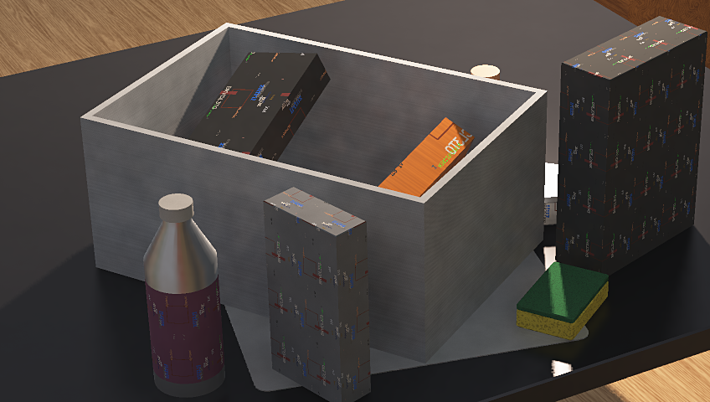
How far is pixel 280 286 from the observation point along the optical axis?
1680 mm

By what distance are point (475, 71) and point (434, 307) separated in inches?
12.79

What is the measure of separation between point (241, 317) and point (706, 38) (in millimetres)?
535

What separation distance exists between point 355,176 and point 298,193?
357 millimetres

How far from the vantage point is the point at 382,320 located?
174.4cm

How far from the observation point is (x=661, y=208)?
190.1cm

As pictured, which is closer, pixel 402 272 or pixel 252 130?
pixel 402 272

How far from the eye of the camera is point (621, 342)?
176.5 cm

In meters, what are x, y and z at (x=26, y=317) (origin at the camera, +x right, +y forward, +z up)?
(-0.321, 1.830, -0.114)

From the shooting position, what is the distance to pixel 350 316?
164.4 centimetres

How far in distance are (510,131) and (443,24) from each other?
66.0 centimetres

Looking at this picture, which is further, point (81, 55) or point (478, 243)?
point (81, 55)

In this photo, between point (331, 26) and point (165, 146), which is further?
point (331, 26)

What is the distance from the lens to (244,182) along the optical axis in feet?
5.764

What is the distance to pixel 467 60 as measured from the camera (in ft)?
7.657

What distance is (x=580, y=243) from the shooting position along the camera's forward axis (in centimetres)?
186.5

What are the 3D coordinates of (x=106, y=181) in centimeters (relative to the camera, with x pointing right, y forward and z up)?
(-24.5, 184.9, 1.9)
